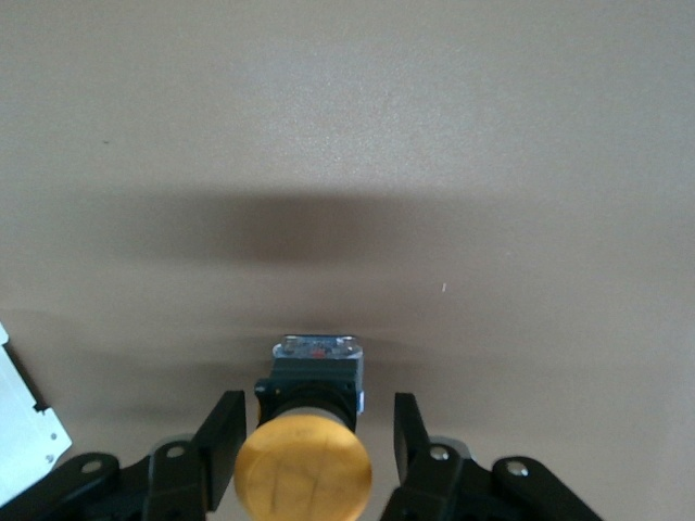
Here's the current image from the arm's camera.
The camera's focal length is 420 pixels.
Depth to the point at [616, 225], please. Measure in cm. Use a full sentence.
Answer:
Looking through the camera, the point at [616, 225] is about 18.0 cm away.
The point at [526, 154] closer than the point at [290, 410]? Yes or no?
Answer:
no
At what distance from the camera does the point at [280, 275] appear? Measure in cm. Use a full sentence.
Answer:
From the look of it, the point at [280, 275] is 18.1 cm from the camera.
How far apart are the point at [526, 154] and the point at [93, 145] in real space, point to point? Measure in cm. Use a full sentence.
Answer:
Measured point to point, the point at [526, 154] and the point at [93, 145] are 17.7 cm apart.
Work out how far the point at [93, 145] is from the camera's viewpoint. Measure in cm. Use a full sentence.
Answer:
The depth of the point at [93, 145] is 16.9 cm.
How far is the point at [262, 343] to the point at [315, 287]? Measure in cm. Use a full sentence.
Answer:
The straight-line distance between the point at [262, 343] and the point at [315, 287] is 3.5 cm.
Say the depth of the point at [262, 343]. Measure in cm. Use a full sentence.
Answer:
The point at [262, 343] appears at a camera distance of 18.6 cm.
